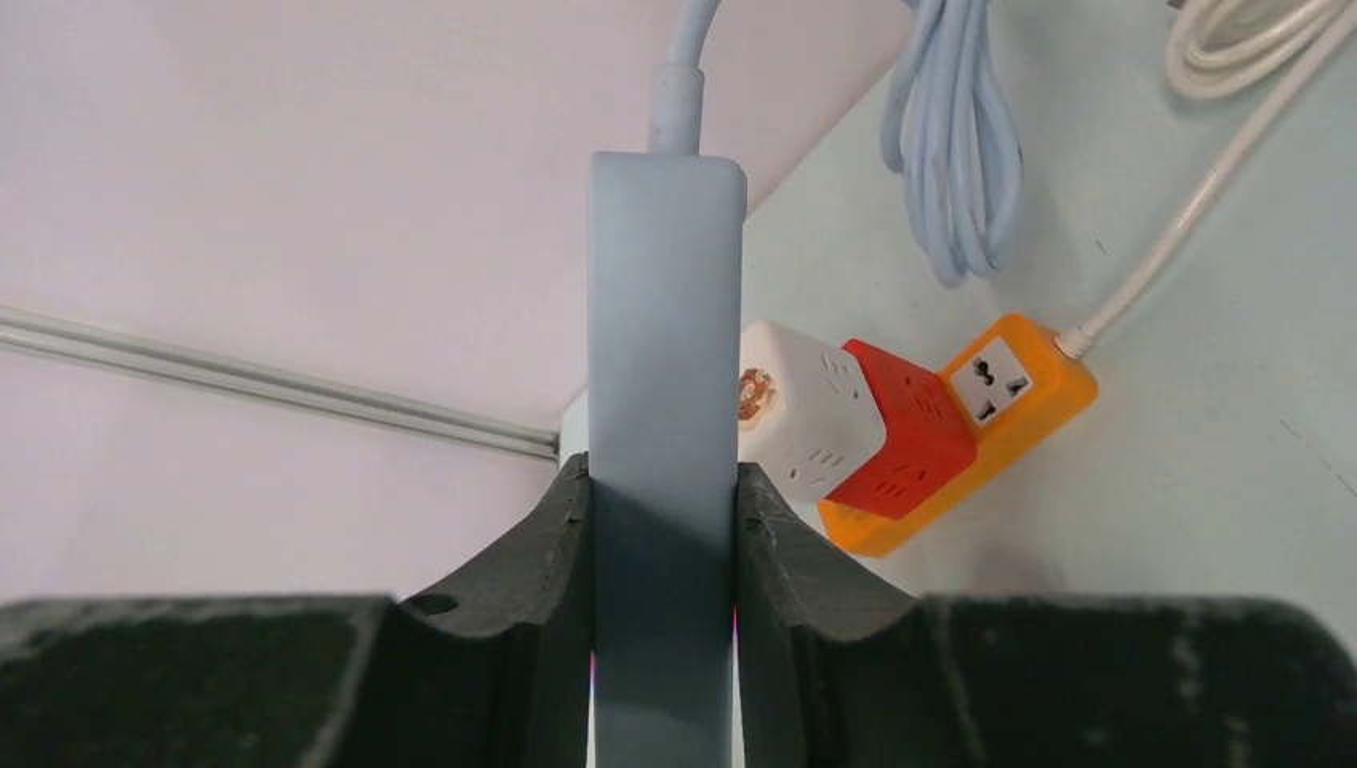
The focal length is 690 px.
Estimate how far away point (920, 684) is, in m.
0.04
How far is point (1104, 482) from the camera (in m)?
0.30
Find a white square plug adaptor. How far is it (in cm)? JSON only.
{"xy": [812, 428], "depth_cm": 27.8}
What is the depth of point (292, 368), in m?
0.77
